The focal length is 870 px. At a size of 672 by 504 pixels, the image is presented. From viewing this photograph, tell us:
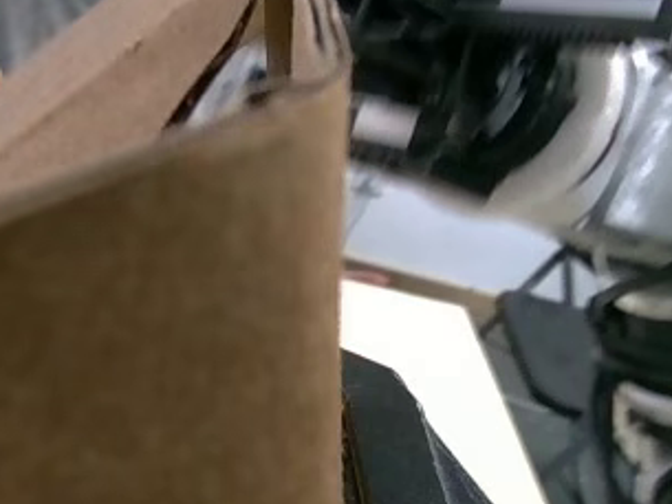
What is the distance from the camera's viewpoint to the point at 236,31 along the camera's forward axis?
7.8cm

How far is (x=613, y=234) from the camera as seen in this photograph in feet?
0.962

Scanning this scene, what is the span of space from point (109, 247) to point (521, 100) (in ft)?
0.608

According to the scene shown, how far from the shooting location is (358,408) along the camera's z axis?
77 millimetres

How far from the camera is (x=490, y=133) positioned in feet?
0.735

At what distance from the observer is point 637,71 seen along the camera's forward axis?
0.903ft

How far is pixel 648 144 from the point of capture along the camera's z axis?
0.285 m

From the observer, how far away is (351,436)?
2.85 inches

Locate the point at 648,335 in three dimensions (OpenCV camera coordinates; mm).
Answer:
(120, 33, 354)

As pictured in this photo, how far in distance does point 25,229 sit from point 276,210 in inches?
0.61

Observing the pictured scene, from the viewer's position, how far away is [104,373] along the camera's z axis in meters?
0.050

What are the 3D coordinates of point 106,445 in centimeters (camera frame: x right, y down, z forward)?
(-1.4, 1.2, 5.1)

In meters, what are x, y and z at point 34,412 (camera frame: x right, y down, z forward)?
(-0.018, 0.009, 0.049)

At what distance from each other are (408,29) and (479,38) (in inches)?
0.66

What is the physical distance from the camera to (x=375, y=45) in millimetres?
218

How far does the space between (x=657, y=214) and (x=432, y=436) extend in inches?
9.36
